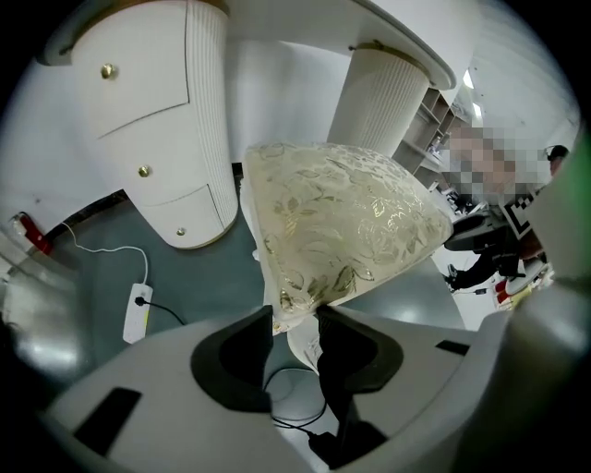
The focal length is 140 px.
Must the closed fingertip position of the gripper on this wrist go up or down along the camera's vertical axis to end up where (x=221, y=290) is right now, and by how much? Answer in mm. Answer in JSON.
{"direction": "down", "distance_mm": 117}

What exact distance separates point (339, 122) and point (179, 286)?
0.799 meters

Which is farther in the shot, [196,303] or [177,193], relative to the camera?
[196,303]

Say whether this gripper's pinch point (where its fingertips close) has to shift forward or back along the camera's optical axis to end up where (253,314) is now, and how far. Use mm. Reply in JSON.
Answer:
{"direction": "back", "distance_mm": 31}

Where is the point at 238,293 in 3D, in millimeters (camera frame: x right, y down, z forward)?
(-175, 177, 412)

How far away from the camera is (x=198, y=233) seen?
17.10 inches

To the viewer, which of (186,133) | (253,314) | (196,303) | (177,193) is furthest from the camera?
(196,303)

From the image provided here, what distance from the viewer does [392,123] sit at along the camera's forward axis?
0.313 meters

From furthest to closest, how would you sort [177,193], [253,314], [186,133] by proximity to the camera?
[177,193]
[186,133]
[253,314]

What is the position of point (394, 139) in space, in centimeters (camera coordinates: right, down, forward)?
(35.4, -34.6, 36.3)

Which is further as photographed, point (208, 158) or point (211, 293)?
point (211, 293)

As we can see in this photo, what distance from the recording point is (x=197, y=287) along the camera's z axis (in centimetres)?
39.7

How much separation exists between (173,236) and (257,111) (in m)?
0.672

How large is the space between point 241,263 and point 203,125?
42.2 cm

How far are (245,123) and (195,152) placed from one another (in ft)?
1.503

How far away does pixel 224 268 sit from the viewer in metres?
0.444

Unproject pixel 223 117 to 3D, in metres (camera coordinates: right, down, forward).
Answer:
(-0.196, -0.340, 0.297)

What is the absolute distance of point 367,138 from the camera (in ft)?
1.240

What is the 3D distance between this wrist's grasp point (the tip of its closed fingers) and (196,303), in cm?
44.3

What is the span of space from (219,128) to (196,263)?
438 mm

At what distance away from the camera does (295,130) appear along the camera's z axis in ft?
2.205

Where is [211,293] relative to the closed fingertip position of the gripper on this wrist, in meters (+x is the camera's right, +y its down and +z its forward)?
(-0.275, 0.126, 0.288)

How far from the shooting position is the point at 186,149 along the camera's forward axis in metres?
0.250

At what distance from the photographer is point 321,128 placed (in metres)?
0.695

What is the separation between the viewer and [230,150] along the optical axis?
2.095 ft

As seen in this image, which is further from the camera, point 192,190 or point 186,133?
point 192,190

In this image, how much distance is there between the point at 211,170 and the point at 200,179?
0.040 metres
